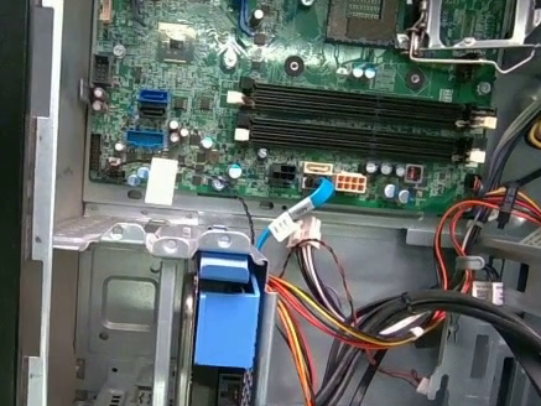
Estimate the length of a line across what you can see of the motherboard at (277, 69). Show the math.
Actual span ≈ 24.1 cm
Endpoints: (93, 57), (492, 83)
Apparent span = √((492 - 93)² + (83 - 57)²) = 400 px
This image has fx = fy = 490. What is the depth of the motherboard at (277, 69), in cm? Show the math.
Depth = focal length × actual span / apparent span = 490 × 24.1 / 400 = 29.5 cm
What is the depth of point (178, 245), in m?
0.165
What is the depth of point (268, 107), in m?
0.291
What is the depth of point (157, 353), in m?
0.175
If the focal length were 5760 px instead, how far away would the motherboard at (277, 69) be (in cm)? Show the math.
Depth = focal length × actual span / apparent span = 5760 × 24.1 / 400 = 347.0 cm
